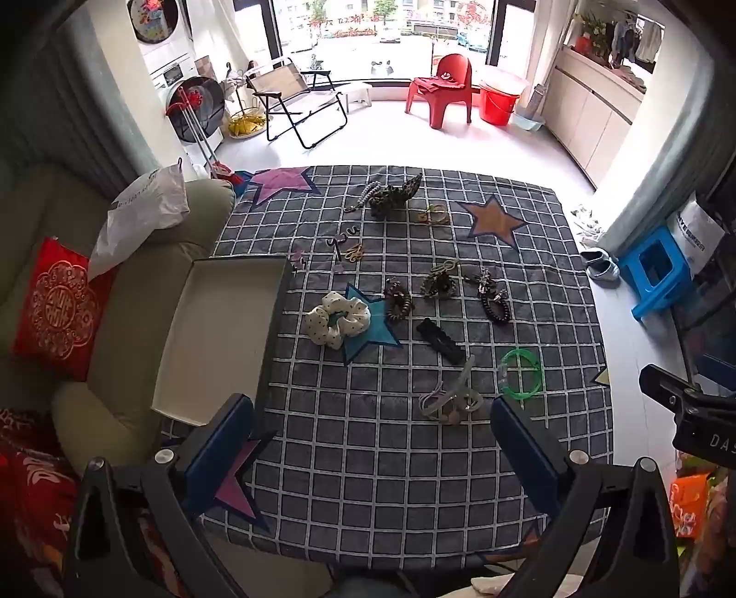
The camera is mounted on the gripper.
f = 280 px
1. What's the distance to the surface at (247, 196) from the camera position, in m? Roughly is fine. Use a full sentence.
From the viewpoint of this photo, the surface at (247, 196) is 0.59 m away.
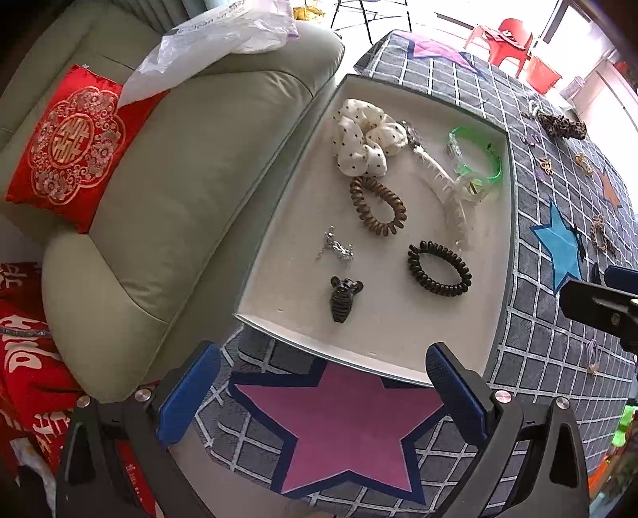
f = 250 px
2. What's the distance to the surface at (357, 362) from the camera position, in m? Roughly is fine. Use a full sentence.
From the viewpoint of this photo, the surface at (357, 362) is 0.18 m away.
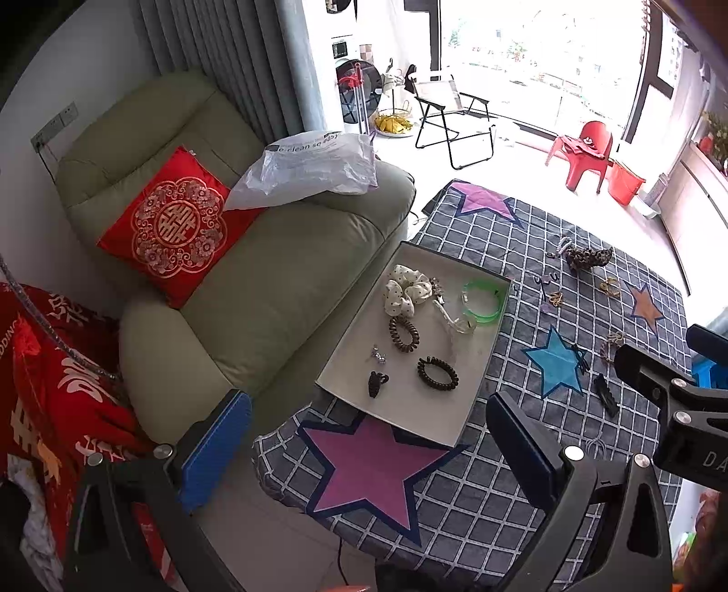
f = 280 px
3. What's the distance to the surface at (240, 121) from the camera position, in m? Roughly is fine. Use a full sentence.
From the viewpoint of this photo, the surface at (240, 121) is 0.82 m away.
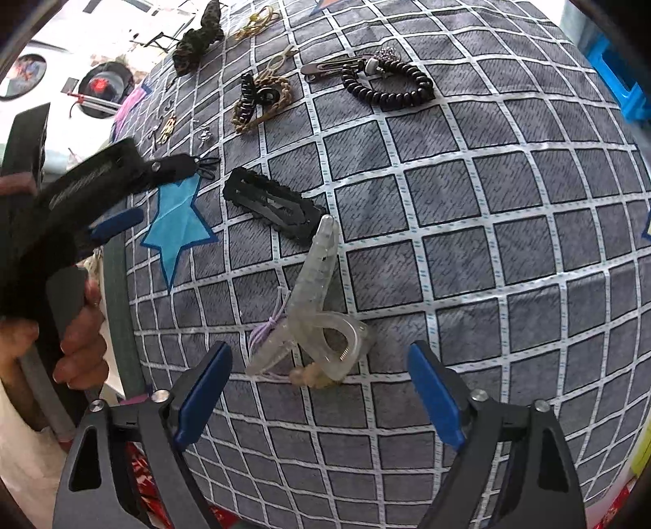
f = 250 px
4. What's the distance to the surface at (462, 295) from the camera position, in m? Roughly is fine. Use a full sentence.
From the viewpoint of this photo, the surface at (462, 295) is 0.12 m away.
